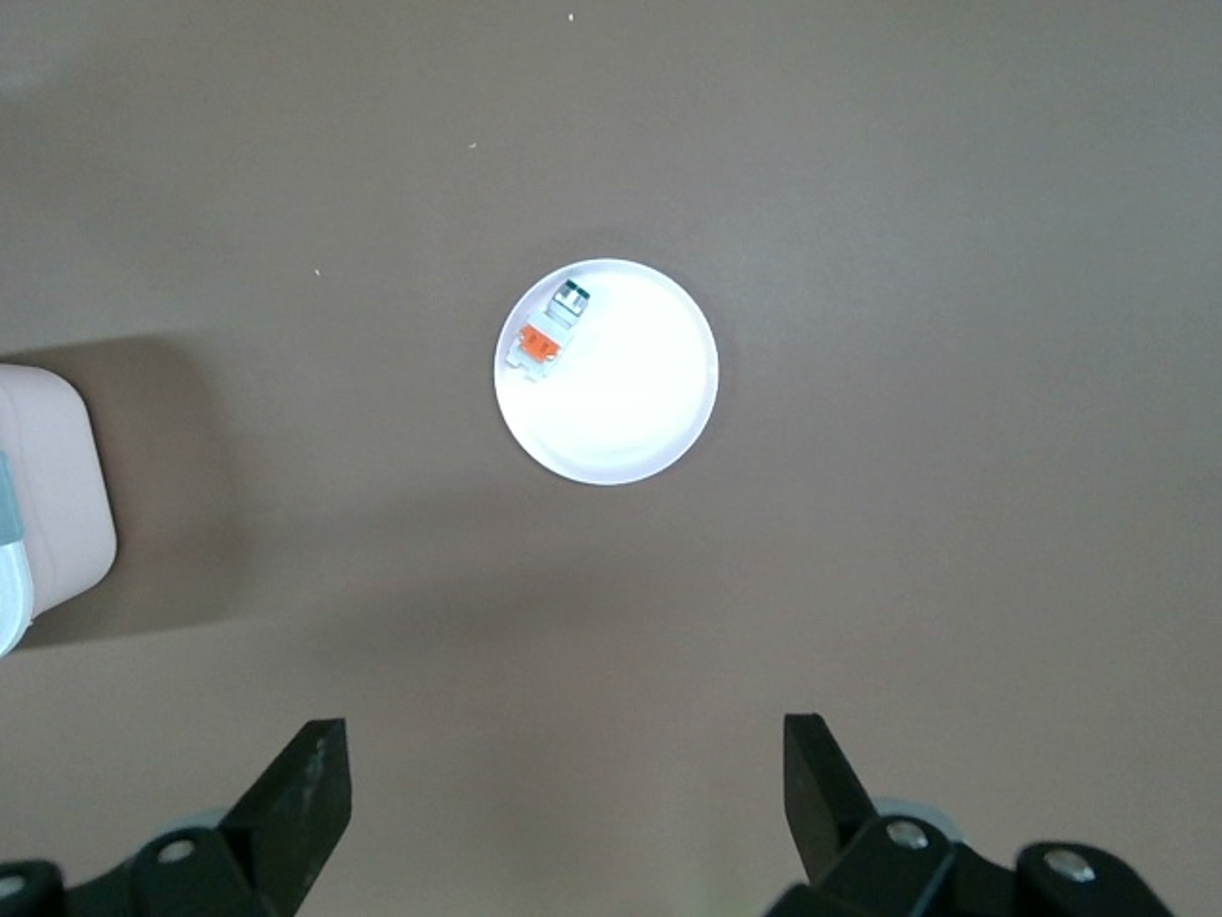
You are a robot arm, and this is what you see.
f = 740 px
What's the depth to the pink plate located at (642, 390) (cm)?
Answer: 62.5 centimetres
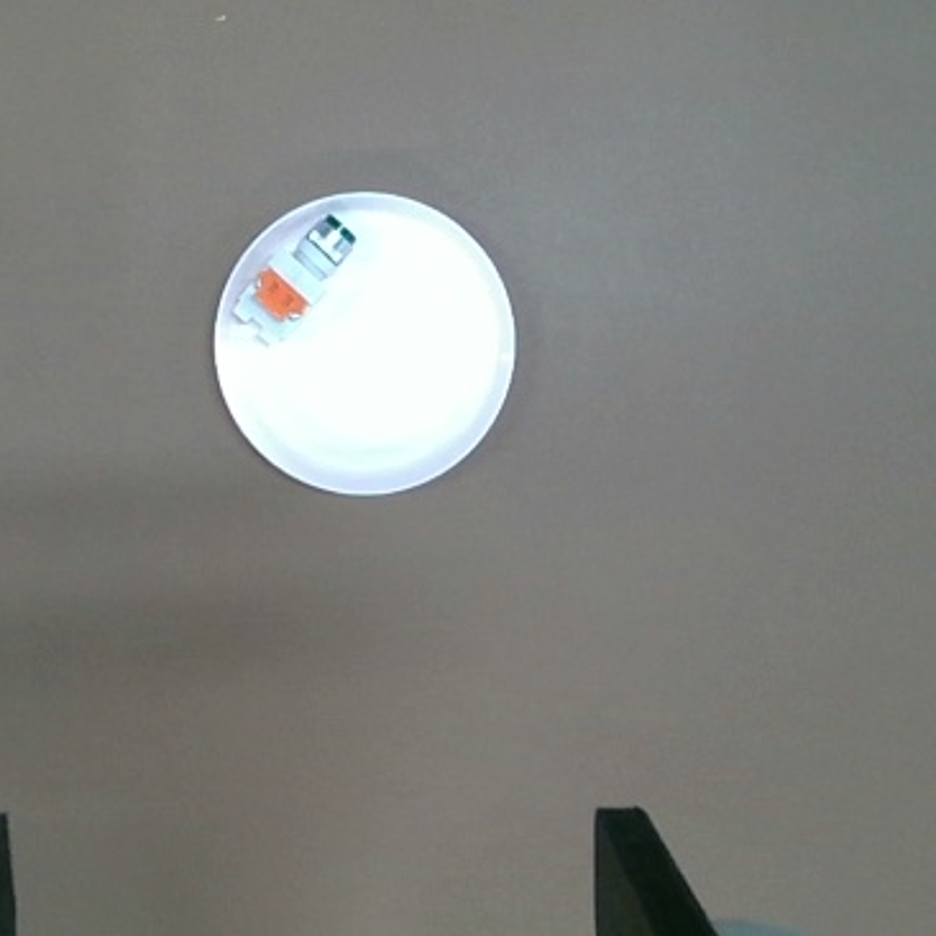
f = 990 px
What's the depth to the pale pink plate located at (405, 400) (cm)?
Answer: 62.7 centimetres
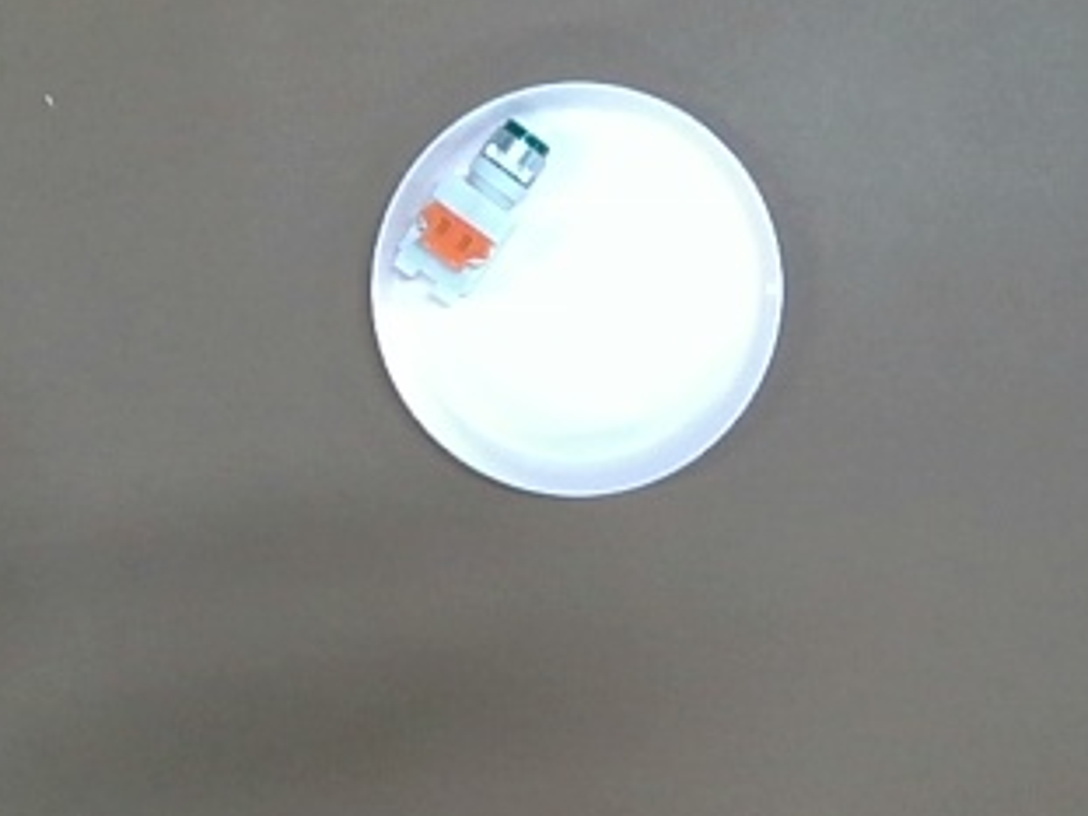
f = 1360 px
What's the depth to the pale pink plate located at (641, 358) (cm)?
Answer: 62.6 centimetres
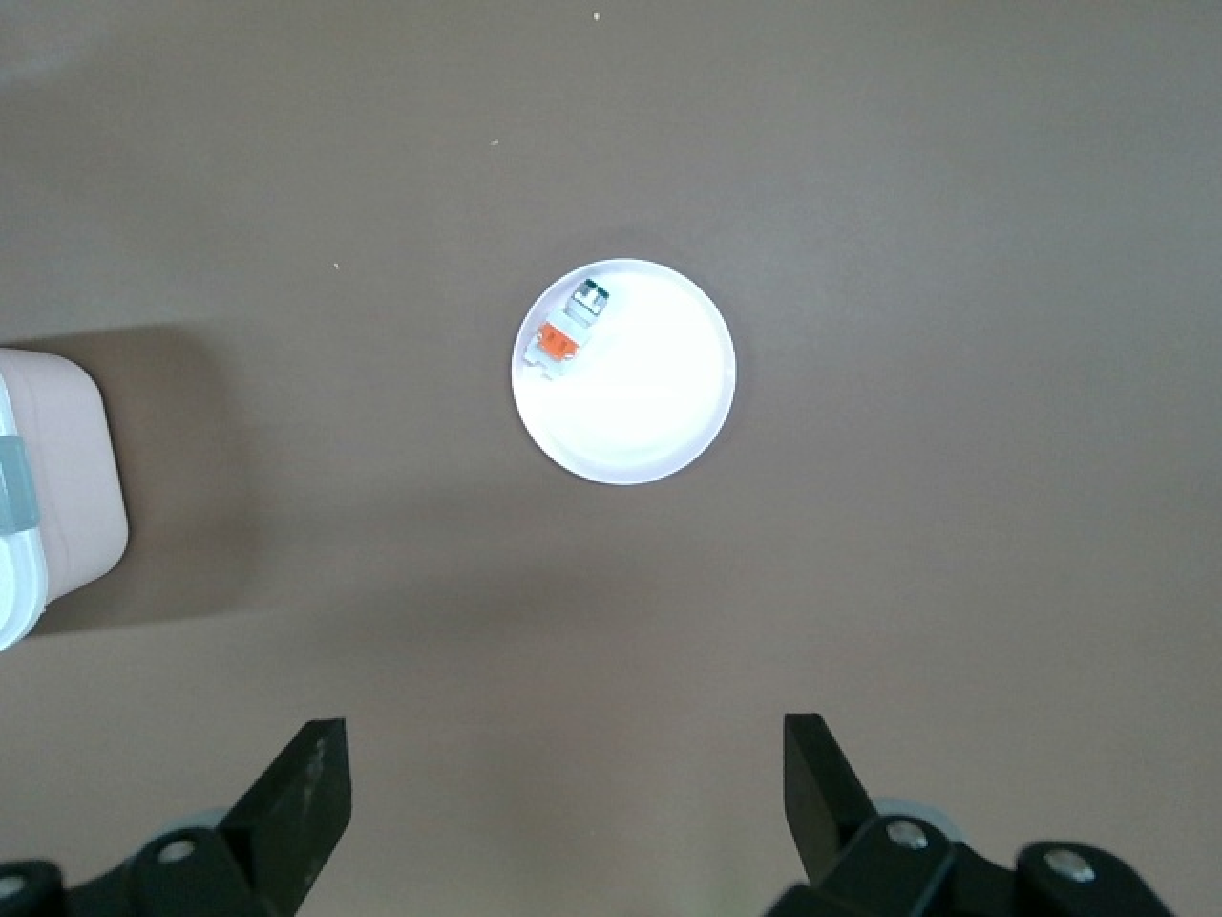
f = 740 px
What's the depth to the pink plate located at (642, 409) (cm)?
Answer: 62.7 centimetres
